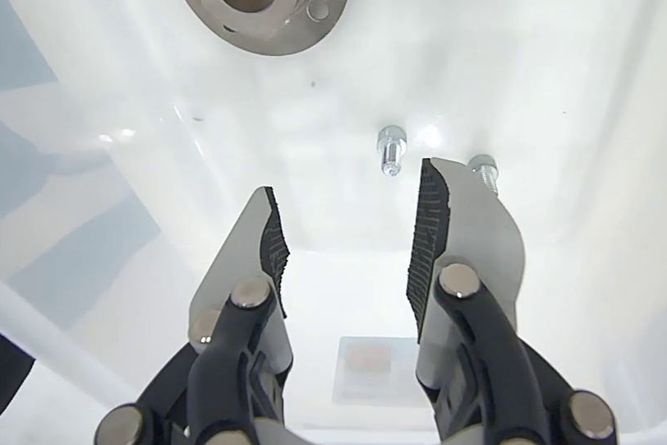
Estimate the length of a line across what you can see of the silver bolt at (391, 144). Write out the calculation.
Physical size ≈ 2.1 cm
Opposite edges: (391, 125), (391, 176)
Apparent size = 176 - 125 = 51 px
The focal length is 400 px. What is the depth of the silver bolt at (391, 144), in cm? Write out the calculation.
Distance from the camera = focal length * physical size / apparent size = 400 * 2.1 / 51 = 16.5 cm
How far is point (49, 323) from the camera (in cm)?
10.4
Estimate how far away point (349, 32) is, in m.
0.138
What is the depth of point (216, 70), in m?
0.151
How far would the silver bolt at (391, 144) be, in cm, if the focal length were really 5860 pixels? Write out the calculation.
Distance from the camera = focal length * physical size / apparent size = 5860 * 2.1 / 51 = 241.3 cm
